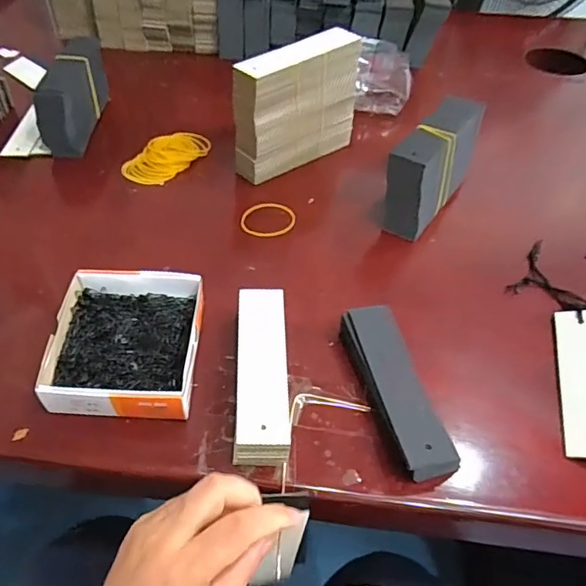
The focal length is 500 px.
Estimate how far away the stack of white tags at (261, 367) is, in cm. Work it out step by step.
Edge pixels: (261, 288), (261, 466)
Actual size ≈ 12.2 cm
Apparent size = 466 - 288 = 178 px
Distance = focal length × actual size / apparent size = 500 × 12.2 / 178 = 34.3 cm
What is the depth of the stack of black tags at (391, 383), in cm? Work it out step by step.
Edge pixels: (357, 308), (437, 479)
Actual size ≈ 12.8 cm
Apparent size = √((437 - 357)² + (479 - 308)²) = 189 px
Distance = focal length × actual size / apparent size = 500 × 12.8 / 189 = 33.9 cm
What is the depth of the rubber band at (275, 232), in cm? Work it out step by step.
Edge pixels: (239, 220), (296, 220)
Actual size ≈ 5.3 cm
Apparent size = 296 - 239 = 57 px
Distance = focal length × actual size / apparent size = 500 × 5.3 / 57 = 46.5 cm
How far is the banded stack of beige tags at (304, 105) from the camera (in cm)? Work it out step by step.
Edge pixels: (359, 36), (238, 174)
Actual size ≈ 17.9 cm
Apparent size = √((359 - 238)² + (174 - 36)²) = 184 px
Distance = focal length × actual size / apparent size = 500 × 17.9 / 184 = 48.6 cm
